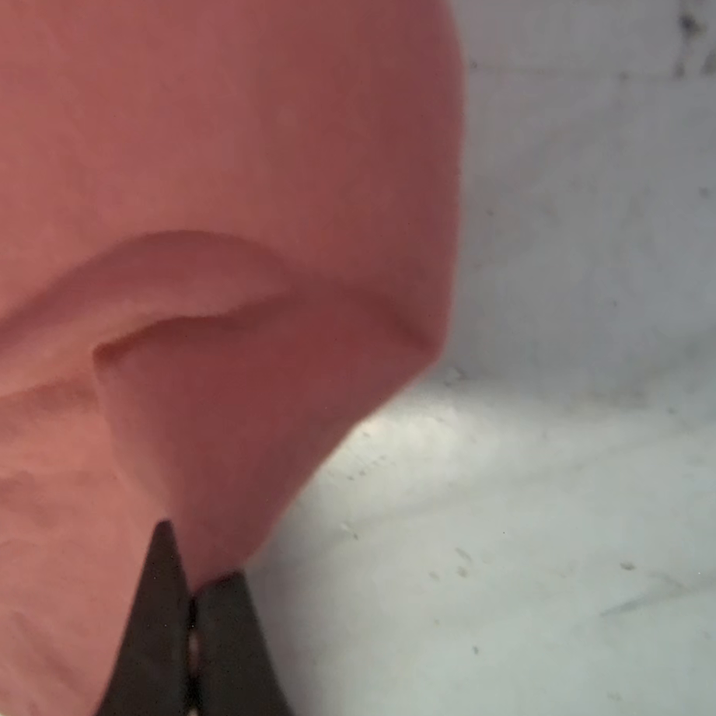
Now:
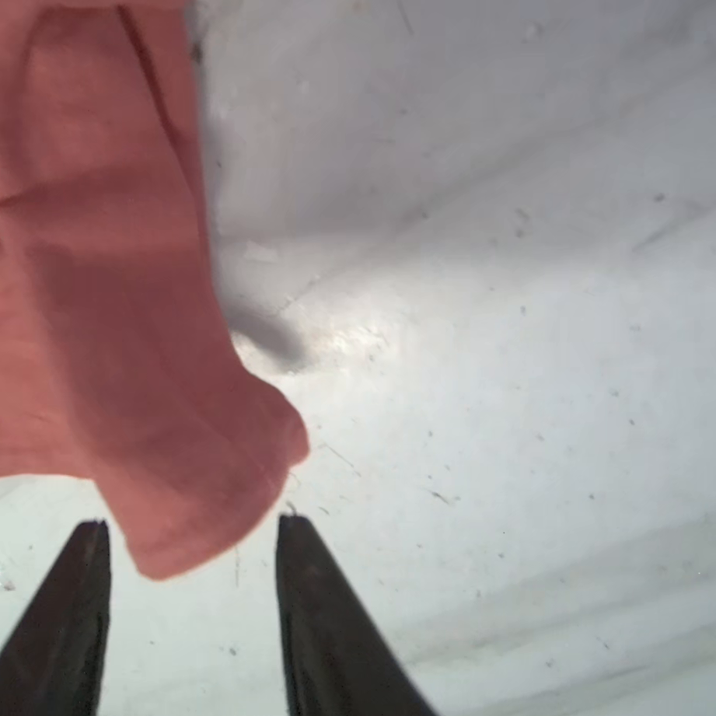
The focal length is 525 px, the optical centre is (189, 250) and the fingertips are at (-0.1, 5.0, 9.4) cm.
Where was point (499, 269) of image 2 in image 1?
[443, 604]
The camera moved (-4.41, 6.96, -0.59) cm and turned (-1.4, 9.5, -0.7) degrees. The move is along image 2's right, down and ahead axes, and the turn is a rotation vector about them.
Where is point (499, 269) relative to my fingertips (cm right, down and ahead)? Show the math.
In image 1: (443, 604)
Lens distortion: small
Without the rotation = (443, 604) rotated by (1.4, -9.5, 0.7) degrees = (336, 567)
Parallax in y = 567 - 269 = 298 px
Pixels from centre = 567 - 250 = 317 px
Depth = (focal length × move down - pixels from centre × move ahead) / parallax = (525 × 6.96 - 317 × (-0.59)) / 298 = (3654 - (-187.03)) / 298 = 3841.03 / 298 = 12.9 cm
Right of the camera = (x - centre x) × depth / focal length = (499 - 189) × 12.9 / 525 = 7.6 cm
Down from the camera = (y - centre y) × depth / focal length = (269 - 250) × 12.9 / 525 = 0.5 cm
Offset = (right, down, depth) - fingertips = (7.6, 0.5, 12.9) - (-0.1, 5.0, 9.4) = (7.7, -4.5, 3.5) cm
Between the fingers? no
